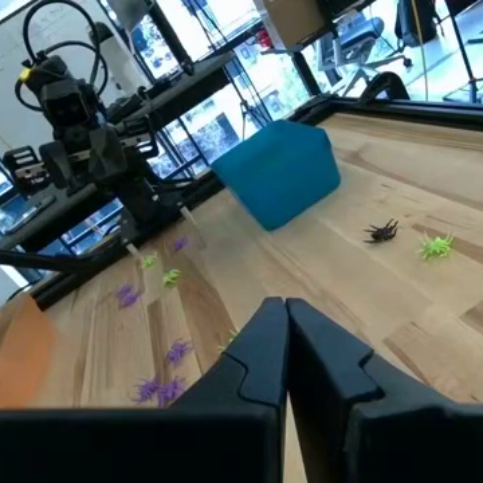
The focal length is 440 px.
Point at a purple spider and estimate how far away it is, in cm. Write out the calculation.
Position in the image: (167, 389)
Opposite edges: (158, 401), (182, 380)
Size in pixels = sqrt((182 - 158)^2 + (401 - 380)^2) = 32 px
Actual size: about 2.7 cm
Distance = focal length * actual size / size in pixels = 440 * 2.7 / 32 = 37.1 cm
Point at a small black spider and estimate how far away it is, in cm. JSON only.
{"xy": [381, 235], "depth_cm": 39.3}
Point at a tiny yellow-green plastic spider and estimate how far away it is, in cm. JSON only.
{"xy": [435, 247], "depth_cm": 34.4}
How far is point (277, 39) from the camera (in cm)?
238.2
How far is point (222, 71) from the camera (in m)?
1.061
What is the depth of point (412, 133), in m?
0.528
